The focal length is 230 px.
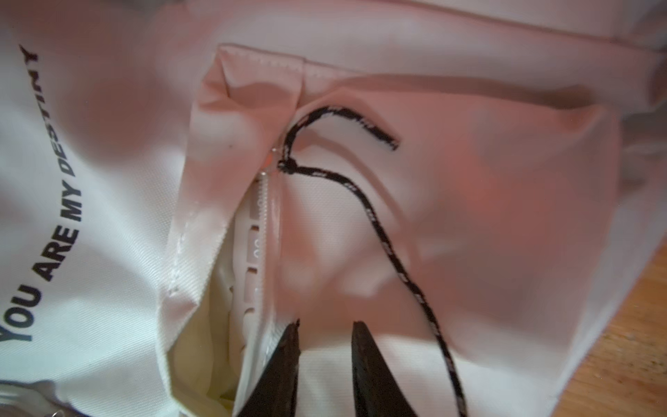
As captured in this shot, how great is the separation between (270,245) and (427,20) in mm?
102

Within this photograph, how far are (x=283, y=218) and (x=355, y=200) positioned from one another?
3.3 cm

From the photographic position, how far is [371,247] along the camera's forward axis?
108 mm

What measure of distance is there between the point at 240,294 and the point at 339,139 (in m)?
0.082

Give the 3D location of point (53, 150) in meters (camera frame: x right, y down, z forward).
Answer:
(-0.146, -0.025, 0.125)

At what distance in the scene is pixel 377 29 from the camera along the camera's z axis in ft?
0.298

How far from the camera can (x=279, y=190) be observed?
102mm

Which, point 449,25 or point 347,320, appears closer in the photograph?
point 449,25

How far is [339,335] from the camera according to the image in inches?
4.29

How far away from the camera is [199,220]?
9.3 cm

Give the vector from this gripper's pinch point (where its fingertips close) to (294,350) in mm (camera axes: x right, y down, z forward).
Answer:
(-10, -3, -15)

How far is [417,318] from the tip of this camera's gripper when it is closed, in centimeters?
4.6

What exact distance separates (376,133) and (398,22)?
0.125 ft

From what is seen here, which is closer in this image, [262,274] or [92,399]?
[262,274]

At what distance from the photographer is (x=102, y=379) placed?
0.457 feet

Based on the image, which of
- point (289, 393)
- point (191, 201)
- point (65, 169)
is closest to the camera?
point (289, 393)

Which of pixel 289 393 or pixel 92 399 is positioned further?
pixel 92 399

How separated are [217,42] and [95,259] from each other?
0.131m

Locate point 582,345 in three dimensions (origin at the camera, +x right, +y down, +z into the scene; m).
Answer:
(0.121, 0.063, 0.110)

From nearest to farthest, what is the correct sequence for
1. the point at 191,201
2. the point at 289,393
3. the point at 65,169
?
1. the point at 289,393
2. the point at 191,201
3. the point at 65,169

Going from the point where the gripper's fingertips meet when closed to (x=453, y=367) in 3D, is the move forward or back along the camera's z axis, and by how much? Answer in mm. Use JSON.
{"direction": "forward", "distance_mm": 19}

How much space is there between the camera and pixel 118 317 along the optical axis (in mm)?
132

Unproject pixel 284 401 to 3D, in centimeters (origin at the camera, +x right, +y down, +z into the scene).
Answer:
(-1.1, 5.1, 6.3)

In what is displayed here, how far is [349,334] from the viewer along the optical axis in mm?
109

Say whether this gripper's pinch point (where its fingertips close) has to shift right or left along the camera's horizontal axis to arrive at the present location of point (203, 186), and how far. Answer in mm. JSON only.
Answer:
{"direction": "left", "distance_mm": 50}

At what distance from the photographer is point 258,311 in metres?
0.104

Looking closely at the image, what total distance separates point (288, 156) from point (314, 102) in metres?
0.024
